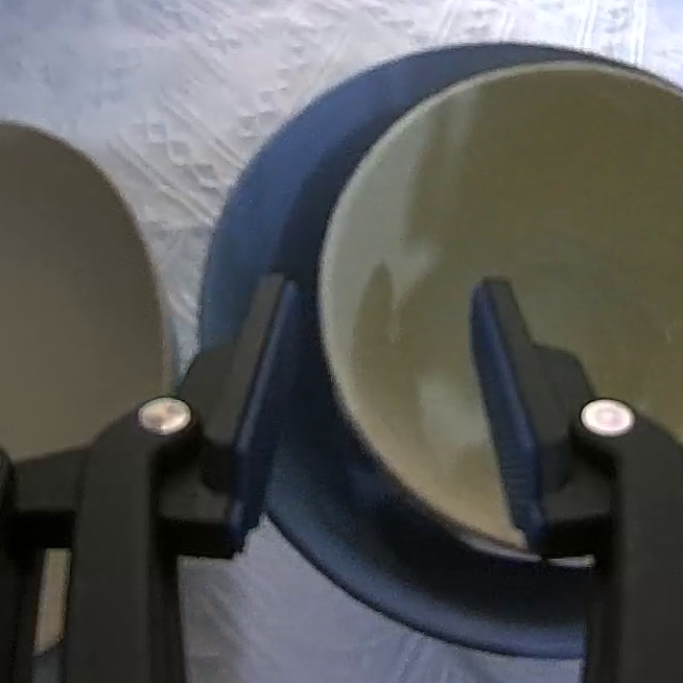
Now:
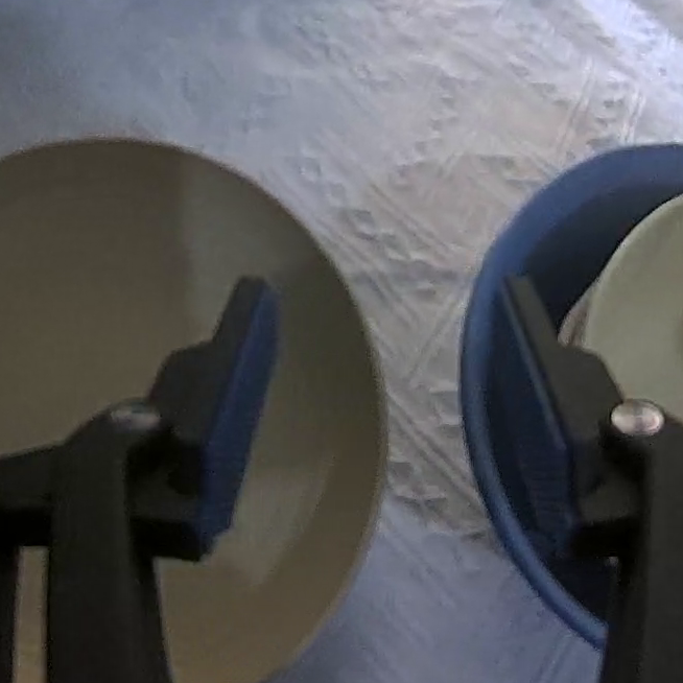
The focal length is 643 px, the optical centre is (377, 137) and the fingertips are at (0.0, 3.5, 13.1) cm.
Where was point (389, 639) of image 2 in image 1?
[230, 592]
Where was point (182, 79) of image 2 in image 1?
[42, 67]
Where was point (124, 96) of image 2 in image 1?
out of view
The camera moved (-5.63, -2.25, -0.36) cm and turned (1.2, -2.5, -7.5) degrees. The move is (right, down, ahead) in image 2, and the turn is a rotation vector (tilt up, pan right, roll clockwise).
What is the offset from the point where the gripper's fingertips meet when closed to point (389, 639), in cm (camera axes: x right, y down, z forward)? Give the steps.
In image 1: (230, 592)
Lens distortion: too large to triangulate
Estimated depth ≈ 15.4 cm
Right of the camera ≈ 0.3 cm
Down from the camera ≈ 15.6 cm
From the fingertips = (right, down, depth) − fingertips = (0.3, 15.6, 15.4) − (0.0, 3.5, 13.1) = (0.3, 12.1, 2.3) cm
Between the fingers? no
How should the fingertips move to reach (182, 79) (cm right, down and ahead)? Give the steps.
In image 1: (42, 67)
Lens distortion: too large to triangulate
Estimated depth ≈ 31.1 cm
Right of the camera ≈ -9.8 cm
Down from the camera ≈ -2.9 cm
From the fingertips = (right, down, depth) − fingertips = (-9.8, -2.9, 31.1) − (0.0, 3.5, 13.1) = (-9.8, -6.4, 18.0) cm
Between the fingers? no
